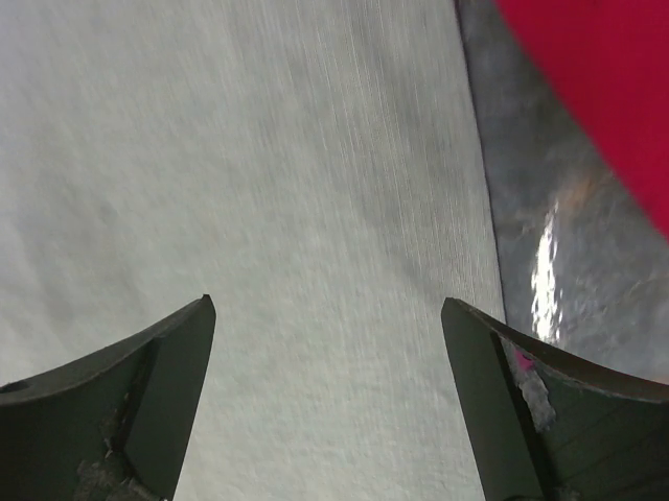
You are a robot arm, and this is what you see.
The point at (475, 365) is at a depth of 4.6 inches.
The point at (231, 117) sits 9.0 inches from the camera.
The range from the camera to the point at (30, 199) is 12.1 inches.
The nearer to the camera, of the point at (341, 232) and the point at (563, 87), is the point at (563, 87).
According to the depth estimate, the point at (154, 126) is 9.8 inches from the camera.
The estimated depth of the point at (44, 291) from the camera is 13.1 inches.
